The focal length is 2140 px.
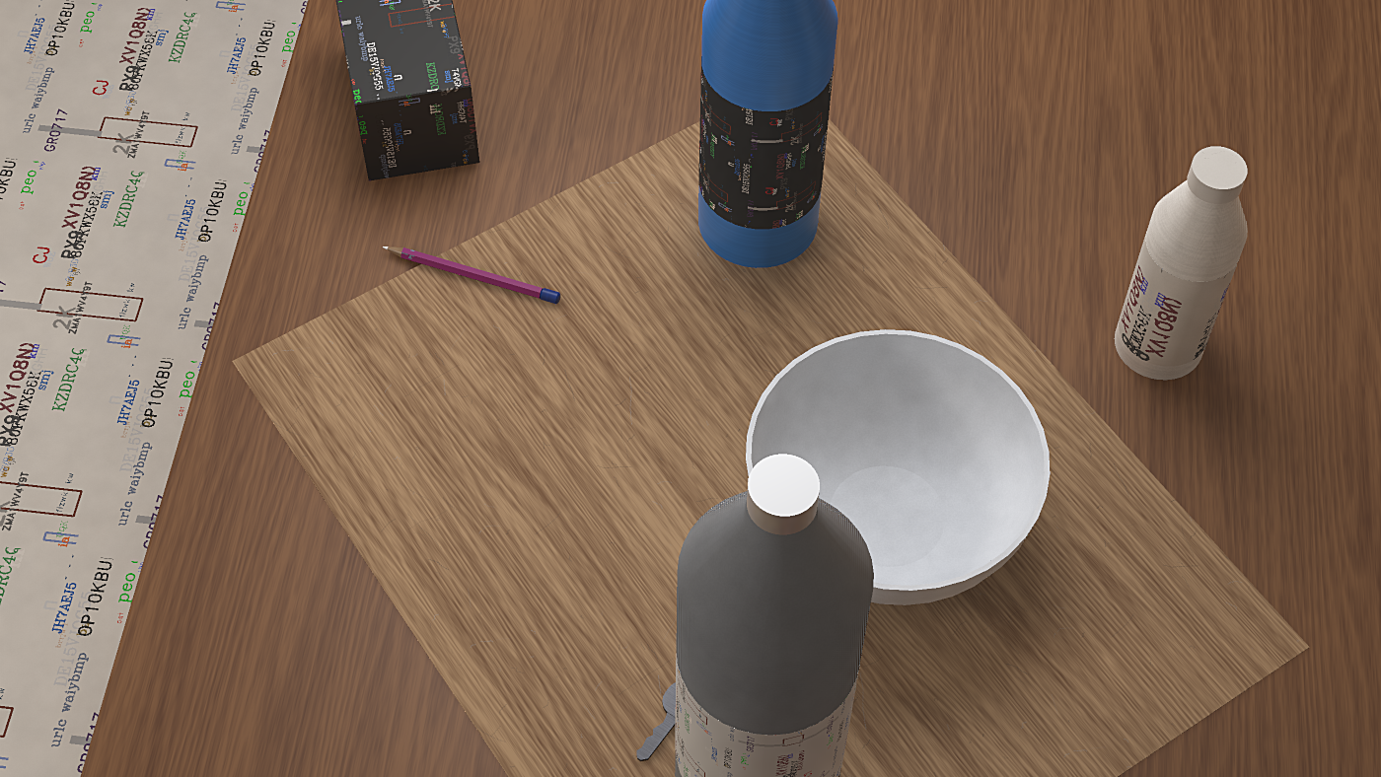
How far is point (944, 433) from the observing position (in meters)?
1.25

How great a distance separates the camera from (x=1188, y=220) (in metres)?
1.18

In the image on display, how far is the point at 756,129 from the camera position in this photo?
1222 mm

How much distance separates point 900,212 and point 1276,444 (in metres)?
0.27

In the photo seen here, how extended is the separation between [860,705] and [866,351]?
0.20 metres

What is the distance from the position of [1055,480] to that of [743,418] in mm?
187

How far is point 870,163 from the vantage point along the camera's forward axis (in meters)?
1.38

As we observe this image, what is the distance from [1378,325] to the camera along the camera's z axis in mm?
1316

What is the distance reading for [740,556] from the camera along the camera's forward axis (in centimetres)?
91.3

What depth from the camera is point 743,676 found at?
0.95 meters

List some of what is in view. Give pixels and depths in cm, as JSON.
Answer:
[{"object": "box", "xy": [408, 85], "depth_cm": 131.3}]

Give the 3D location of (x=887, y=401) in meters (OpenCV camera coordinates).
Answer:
(0.115, 0.008, 1.251)

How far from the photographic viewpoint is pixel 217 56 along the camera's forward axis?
221.9 cm

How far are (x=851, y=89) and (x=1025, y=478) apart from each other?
13.26 inches

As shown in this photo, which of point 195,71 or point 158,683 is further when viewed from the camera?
point 195,71

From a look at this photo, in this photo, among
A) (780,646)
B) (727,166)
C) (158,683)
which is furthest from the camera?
(727,166)

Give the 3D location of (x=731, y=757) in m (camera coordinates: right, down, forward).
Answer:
(0.020, 0.178, 1.028)

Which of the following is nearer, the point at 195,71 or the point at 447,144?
the point at 447,144
